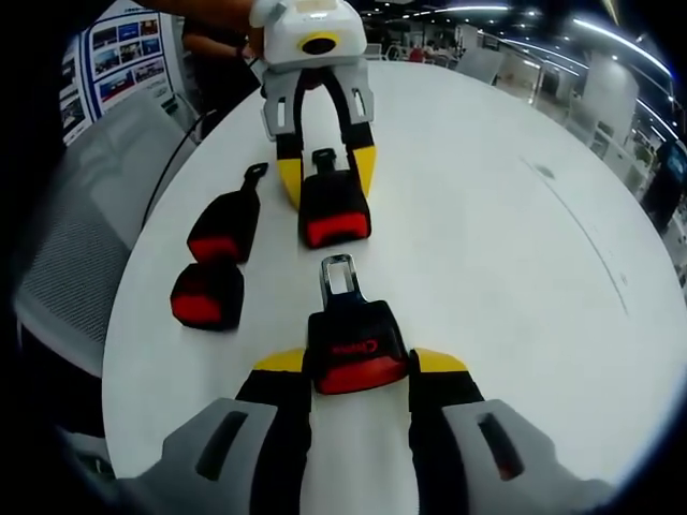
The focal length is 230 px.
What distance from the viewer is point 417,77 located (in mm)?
632

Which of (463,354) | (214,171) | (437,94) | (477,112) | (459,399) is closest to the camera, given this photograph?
(459,399)

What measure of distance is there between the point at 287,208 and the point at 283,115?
86 mm

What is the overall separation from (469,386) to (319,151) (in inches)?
10.46

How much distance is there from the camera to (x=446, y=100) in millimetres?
433

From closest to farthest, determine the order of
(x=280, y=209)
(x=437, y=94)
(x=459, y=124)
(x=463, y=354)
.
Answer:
(x=463, y=354)
(x=280, y=209)
(x=459, y=124)
(x=437, y=94)

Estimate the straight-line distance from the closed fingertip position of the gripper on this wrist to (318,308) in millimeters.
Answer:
40

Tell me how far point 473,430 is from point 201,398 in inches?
5.91

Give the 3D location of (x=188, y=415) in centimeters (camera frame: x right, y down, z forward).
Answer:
(-10.7, 10.7, 9.1)

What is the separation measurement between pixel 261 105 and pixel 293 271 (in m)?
0.57

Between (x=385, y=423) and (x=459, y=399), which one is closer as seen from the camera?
(x=459, y=399)

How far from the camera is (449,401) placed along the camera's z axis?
0.202 ft

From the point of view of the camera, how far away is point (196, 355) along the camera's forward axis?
0.391ft

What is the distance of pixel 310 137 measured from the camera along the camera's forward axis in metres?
0.30

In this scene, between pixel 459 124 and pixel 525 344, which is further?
pixel 459 124

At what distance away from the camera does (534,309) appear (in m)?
0.13

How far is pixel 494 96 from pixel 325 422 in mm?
977

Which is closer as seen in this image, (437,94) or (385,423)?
(385,423)

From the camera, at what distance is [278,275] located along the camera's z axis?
15.8 centimetres

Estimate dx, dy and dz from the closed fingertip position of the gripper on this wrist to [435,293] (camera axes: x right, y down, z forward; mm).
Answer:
(53, -36, 17)

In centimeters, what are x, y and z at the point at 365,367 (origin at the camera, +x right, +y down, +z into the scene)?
(0.7, 5.2, 9.4)

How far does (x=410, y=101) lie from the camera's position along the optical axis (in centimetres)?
41.2

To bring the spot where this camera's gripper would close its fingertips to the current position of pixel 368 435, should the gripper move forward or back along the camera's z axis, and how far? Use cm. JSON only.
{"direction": "back", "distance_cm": 3.4}

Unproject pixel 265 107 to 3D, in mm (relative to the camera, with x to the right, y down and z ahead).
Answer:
(-69, -120, 149)

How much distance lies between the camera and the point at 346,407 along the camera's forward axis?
10.3cm

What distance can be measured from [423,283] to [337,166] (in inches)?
6.34

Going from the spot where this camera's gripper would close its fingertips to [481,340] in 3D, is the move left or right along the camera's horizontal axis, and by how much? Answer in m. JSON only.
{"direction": "right", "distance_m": 0.079}
